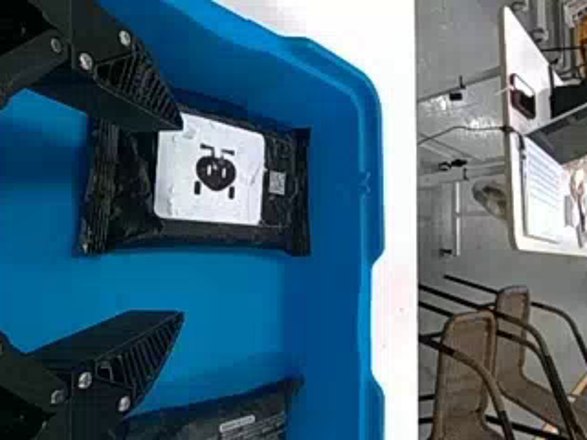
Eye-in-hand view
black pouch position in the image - (131, 215)
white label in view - 1
